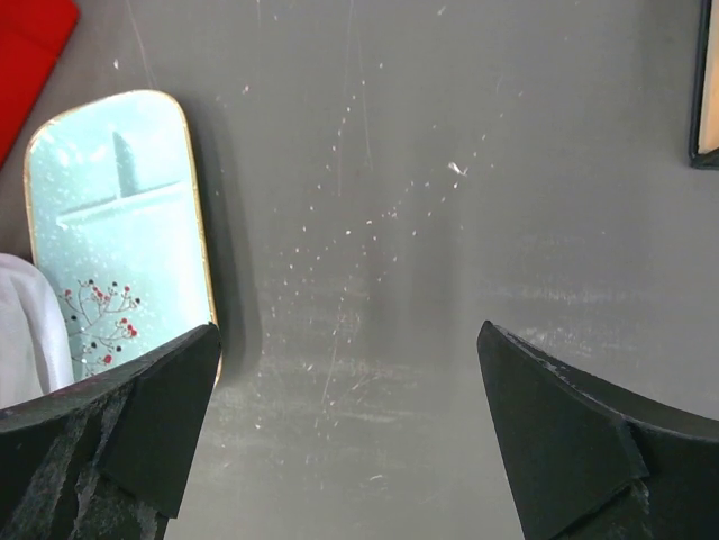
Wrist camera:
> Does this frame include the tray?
yes
